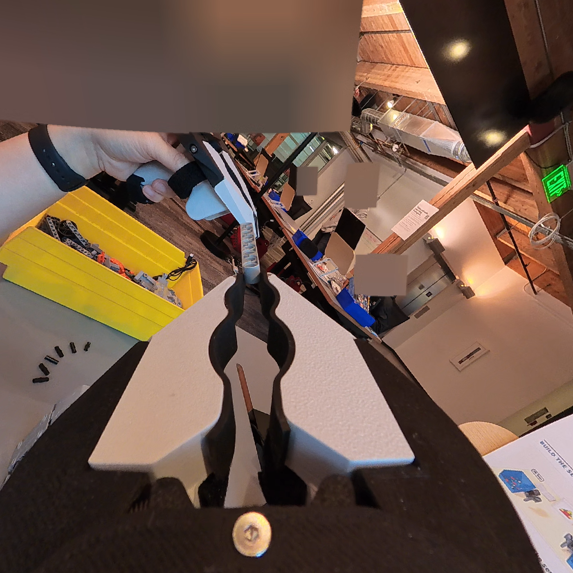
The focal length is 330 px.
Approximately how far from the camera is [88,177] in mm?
349

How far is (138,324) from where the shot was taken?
0.514 m

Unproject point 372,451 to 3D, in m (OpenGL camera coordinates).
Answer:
(0.017, -0.034, -0.066)

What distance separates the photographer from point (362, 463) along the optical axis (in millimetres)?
64

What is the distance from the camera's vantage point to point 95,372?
0.423 metres

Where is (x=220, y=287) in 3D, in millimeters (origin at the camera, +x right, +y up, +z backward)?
(-25, -1, -119)

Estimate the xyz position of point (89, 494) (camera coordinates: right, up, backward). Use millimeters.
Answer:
(-36, -38, -54)

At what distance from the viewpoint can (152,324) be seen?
520 mm

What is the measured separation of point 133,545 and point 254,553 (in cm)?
1.8

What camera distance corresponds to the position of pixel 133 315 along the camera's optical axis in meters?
0.502

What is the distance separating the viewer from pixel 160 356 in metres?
0.085

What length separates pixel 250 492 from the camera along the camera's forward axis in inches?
19.09

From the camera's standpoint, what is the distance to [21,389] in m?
0.332
